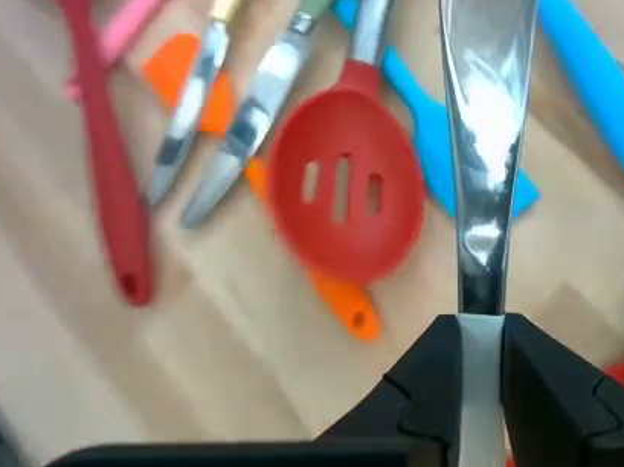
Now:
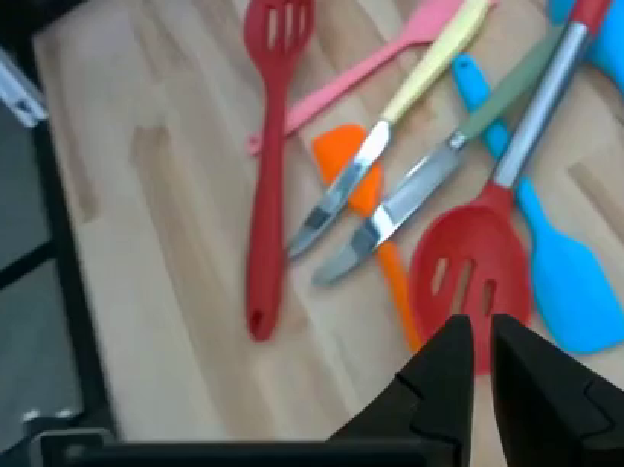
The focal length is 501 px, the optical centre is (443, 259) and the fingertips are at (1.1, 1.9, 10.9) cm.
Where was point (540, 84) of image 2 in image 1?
out of view
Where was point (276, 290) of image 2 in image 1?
[145, 246]
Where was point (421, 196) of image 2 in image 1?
[279, 96]
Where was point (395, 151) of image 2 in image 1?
[240, 53]
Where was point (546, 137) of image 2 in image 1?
out of view
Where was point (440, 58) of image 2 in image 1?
out of view
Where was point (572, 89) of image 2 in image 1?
out of view
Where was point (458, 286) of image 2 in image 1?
[337, 189]
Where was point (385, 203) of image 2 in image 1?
[241, 114]
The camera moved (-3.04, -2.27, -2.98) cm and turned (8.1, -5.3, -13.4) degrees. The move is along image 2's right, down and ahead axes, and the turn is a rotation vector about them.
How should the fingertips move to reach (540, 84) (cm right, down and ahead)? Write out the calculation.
In image 1: out of view, so can't triangulate
Depth ≈ 28.5 cm
Right of the camera = (x - centre x) × depth / focal length = (540 - 443) × 28.5 / 501 = 5.5 cm
Down from the camera = (y - centre y) × depth / focal length = (84 - 259) × 28.5 / 501 = -10.0 cm
Offset = (right, down, depth) - fingertips = (5.5, -10.0, 28.5) - (1.1, 1.9, 10.9) = (4.4, -11.9, 17.6) cm
If I closed now, would that point be between the fingertips? no
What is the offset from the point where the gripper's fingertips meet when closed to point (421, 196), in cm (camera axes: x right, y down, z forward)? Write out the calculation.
In image 1: (279, 96)
Lens distortion: small
Without the rotation = (279, 96) rotated by (-8.1, 5.3, 13.4) degrees = (365, 148)
Shift in x = 365 - 421 = -56 px
Pixels from centre = 365 - 443 = -78 px
Depth = (focal length × move right - pixels from centre × move ahead) / shift = (501 × (-3.04) - (-78) × (-2.98)) / (-56) = (-1523.04 - 232.44) / (-56) = -1755.48 / (-56) = 31.3 cm
Right of the camera = (x - centre x) × depth / focal length = (421 - 443) × 31.3 / 501 = -1.4 cm
Down from the camera = (y - centre y) × depth / focal length = (196 - 259) × 31.3 / 501 = -3.9 cm
Offset = (right, down, depth) - fingertips = (-1.4, -3.9, 31.3) - (1.1, 1.9, 10.9) = (-2.5, -5.8, 20.4) cm
If I closed now, would that point be between the fingertips? no
